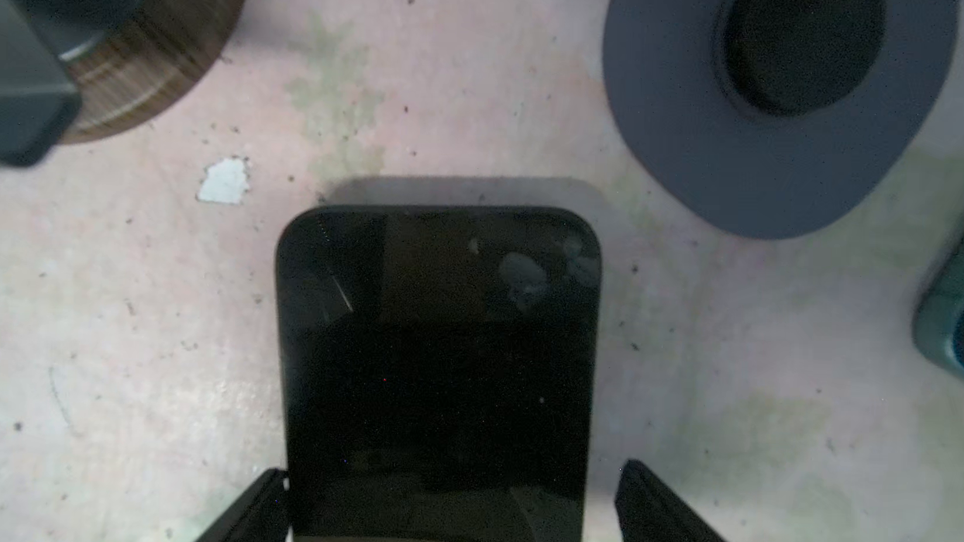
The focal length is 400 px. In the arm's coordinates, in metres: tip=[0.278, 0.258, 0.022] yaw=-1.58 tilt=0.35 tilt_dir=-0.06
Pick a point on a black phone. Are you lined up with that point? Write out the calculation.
Black phone: at (439, 377)
Where the gripper would land: (443, 484)
Offset right in the picture ≈ 0.000 m
Offset up in the picture ≈ 0.026 m
Picture right, in the arm's axes = (cos(yaw), sin(yaw)) = (cos(-1.58), sin(-1.58)) = (-0.009, -1.000)
Picture up, in the arm's axes = (-sin(yaw), cos(yaw)) = (1.000, -0.009)
Move = offset right × picture right + offset up × picture up = 0.000 × (-0.009, -1.000) + 0.026 × (1.000, -0.009) = (0.026, 0.000) m
New position = tip + move = (0.278, 0.258) + (0.026, 0.000) = (0.304, 0.258) m
Distance to move = √(0.026² + 0.000²) = 0.026 m
Lined up (within 0.02 m)? 0.026 ≥ 0.02, so no
